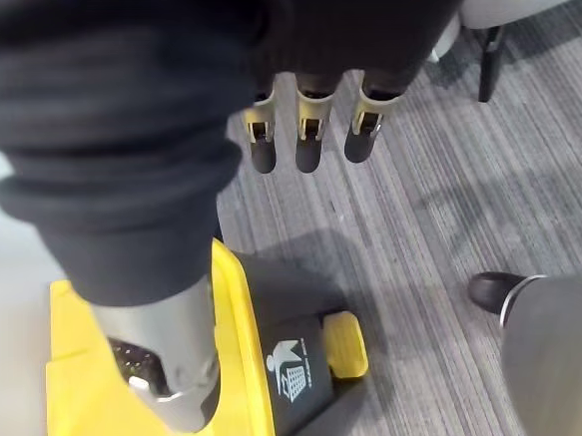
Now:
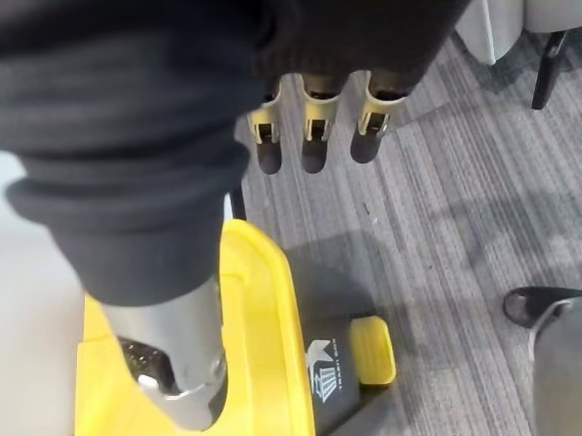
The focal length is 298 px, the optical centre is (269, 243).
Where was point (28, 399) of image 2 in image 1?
out of view
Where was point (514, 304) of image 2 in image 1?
[476, 288]
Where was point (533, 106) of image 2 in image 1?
[480, 99]
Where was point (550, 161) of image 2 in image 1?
[498, 152]
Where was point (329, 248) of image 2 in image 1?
[299, 248]
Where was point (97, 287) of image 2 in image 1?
on the gripper
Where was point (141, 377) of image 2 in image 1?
on the gripper
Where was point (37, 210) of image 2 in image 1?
on the gripper
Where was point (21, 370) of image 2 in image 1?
out of view
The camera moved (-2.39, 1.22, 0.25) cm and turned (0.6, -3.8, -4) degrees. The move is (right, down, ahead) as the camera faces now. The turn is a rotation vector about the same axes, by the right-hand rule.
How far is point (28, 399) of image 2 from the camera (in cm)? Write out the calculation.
In image 1: out of view, so can't triangulate
Estimated depth ~ 34.9 cm
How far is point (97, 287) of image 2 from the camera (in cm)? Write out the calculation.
In image 1: it moves with the camera, so can't triangulate
Estimated depth ~ 6.2 cm
